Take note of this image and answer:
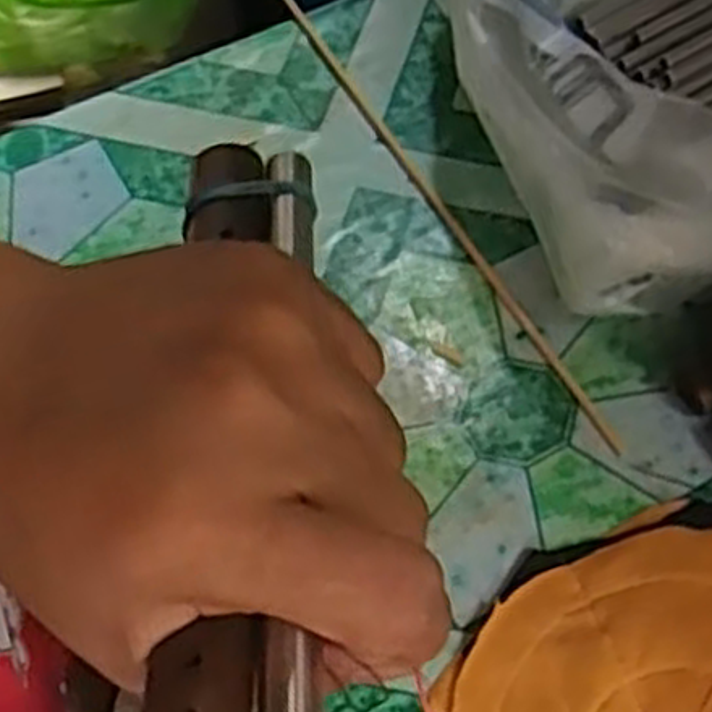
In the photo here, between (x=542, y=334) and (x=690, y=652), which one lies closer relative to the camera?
(x=690, y=652)

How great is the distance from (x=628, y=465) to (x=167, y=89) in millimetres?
231

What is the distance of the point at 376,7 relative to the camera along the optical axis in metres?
0.483

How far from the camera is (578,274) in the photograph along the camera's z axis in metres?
0.381

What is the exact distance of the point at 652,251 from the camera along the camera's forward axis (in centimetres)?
36.4

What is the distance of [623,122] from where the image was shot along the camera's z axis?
1.245 feet

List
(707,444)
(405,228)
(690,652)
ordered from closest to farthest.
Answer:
(690,652) → (707,444) → (405,228)

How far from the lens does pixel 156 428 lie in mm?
207

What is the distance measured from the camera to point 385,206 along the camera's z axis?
1.441ft

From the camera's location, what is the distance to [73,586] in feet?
0.704

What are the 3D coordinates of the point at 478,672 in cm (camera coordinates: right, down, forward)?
(3.8, 9.7, 35.2)

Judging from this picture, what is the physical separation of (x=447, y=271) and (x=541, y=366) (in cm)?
5.1

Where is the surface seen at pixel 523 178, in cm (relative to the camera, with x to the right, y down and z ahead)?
(5.6, -5.9, 38.4)

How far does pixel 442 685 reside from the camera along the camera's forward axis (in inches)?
13.81

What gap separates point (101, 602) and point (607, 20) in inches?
12.97

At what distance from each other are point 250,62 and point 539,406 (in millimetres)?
185

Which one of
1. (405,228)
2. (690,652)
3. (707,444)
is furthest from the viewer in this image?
(405,228)

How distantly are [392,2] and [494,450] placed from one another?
20.5cm

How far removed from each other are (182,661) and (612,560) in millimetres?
197

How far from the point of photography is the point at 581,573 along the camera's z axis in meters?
0.370

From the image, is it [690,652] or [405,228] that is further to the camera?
[405,228]

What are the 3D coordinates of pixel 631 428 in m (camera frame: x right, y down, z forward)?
(0.096, 0.025, 0.399)
